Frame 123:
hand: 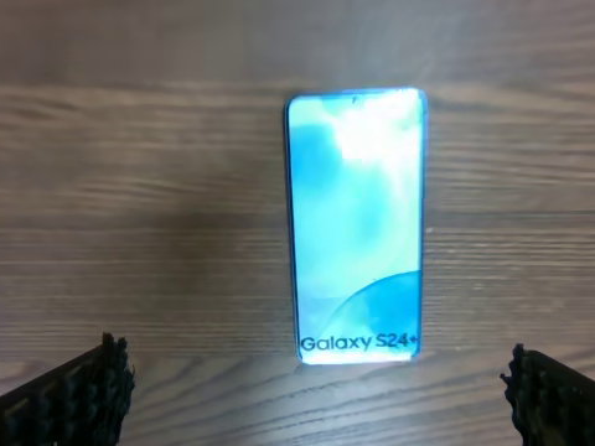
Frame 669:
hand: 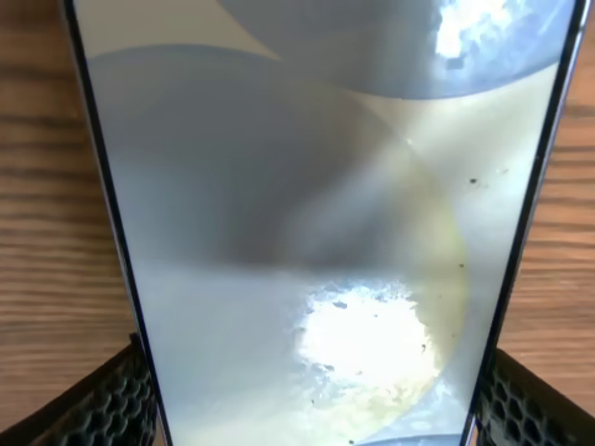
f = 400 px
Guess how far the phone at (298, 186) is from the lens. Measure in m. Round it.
approximately 0.07 metres
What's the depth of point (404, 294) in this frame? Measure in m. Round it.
approximately 0.08 metres
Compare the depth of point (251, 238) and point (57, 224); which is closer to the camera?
point (251, 238)
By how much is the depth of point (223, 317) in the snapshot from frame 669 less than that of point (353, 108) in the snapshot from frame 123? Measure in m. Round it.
0.13 metres
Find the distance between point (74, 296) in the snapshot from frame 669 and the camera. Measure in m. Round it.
approximately 0.12 metres
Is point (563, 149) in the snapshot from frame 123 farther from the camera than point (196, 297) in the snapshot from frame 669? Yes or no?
yes
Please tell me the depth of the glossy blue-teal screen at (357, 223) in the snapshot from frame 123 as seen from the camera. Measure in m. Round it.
approximately 0.23 metres
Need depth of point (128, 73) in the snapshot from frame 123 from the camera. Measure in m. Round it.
approximately 0.22 metres
